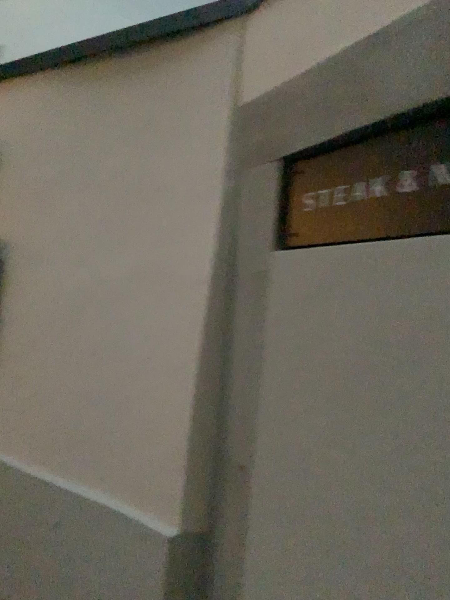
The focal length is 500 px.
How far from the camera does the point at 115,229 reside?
210cm

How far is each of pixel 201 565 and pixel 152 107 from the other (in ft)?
5.74

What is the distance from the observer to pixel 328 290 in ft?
4.36

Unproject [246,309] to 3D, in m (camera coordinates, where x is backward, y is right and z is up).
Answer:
(-1.66, 0.07, -0.05)

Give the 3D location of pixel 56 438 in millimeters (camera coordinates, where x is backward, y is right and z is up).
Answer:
(-2123, -710, -613)

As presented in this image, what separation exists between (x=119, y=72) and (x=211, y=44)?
0.50 metres

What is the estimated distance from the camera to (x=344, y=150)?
1409 mm

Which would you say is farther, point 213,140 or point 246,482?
point 213,140

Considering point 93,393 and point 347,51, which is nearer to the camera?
point 347,51

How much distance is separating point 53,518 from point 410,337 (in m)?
1.66

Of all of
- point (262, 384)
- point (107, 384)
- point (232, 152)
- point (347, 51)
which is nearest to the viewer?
point (347, 51)

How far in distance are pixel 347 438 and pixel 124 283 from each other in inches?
44.6

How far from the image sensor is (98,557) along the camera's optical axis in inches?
73.2

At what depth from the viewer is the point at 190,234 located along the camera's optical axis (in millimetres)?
1851

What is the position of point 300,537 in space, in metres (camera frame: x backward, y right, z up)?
(-1.34, 0.20, -0.65)

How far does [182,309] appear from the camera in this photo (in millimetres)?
1807

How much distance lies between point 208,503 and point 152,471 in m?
0.23

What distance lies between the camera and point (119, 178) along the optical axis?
213 cm

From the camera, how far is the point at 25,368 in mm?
2291

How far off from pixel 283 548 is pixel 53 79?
2.25m

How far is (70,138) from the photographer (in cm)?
232

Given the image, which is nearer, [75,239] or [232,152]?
[232,152]

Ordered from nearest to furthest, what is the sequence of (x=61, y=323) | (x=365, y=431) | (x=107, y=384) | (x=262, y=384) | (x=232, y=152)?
1. (x=365, y=431)
2. (x=262, y=384)
3. (x=232, y=152)
4. (x=107, y=384)
5. (x=61, y=323)
